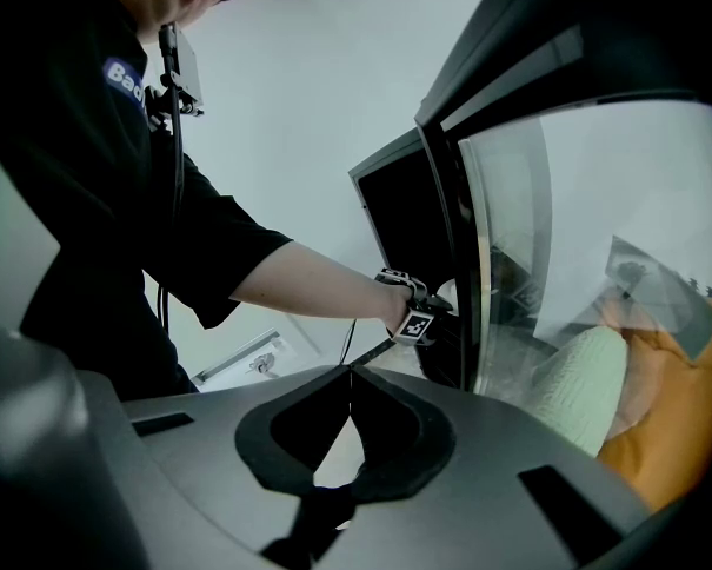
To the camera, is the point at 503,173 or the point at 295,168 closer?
the point at 503,173

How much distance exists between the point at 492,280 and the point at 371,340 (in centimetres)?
105.6

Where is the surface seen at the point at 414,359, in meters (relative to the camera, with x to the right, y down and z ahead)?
(0.378, 0.480, 1.066)

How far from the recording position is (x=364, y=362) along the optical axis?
122.2 centimetres

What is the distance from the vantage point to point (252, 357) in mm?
1200

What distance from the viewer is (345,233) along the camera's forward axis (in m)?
0.834

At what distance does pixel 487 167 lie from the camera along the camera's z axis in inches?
4.56

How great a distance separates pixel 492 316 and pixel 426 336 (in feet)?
0.446

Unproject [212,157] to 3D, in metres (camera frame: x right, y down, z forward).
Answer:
(-0.604, -0.539, 0.520)

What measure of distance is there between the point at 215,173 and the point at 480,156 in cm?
89.9

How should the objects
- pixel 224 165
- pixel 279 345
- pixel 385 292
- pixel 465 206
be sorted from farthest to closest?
pixel 279 345
pixel 224 165
pixel 385 292
pixel 465 206

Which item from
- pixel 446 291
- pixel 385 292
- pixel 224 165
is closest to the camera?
pixel 385 292

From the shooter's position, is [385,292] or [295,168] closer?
[385,292]

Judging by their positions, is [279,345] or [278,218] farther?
[279,345]

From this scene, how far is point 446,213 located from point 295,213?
0.703 metres

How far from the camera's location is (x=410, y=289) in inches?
12.91

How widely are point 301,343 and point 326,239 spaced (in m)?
0.609

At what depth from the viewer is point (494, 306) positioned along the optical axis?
0.201 m

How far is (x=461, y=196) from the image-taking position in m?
0.155

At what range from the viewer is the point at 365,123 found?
0.661 m

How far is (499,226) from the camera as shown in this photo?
142mm

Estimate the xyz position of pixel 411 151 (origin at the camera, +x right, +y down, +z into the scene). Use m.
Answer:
(0.089, -0.212, 0.236)

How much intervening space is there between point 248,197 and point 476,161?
0.809 metres
